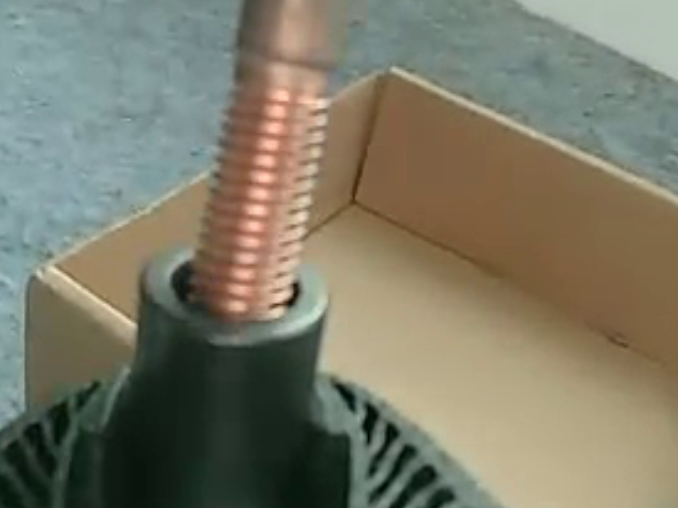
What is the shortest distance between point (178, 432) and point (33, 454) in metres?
0.01

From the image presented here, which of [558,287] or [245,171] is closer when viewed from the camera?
[245,171]

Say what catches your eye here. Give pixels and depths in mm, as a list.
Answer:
- box (595, 213): 321 mm
- black sleeve (228, 445): 109 mm

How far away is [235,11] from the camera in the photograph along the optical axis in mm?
469

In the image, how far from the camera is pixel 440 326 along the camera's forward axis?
1.071 ft

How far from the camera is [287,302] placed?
0.11 meters

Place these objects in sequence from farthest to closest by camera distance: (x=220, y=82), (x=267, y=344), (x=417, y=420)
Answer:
1. (x=220, y=82)
2. (x=417, y=420)
3. (x=267, y=344)

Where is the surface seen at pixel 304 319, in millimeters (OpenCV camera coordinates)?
(-3, 6, 108)

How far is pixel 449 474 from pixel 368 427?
1.3 centimetres

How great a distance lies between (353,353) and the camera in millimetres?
311

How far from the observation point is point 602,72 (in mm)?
481

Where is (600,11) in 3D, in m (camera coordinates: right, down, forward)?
(0.117, -0.109, 0.499)

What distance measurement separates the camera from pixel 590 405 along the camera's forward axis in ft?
1.03

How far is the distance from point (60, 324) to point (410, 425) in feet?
0.46

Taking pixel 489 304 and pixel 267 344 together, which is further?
pixel 489 304

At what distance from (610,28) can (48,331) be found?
338 mm

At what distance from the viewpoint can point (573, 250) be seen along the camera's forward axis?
33.0 centimetres

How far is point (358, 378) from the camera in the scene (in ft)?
0.99
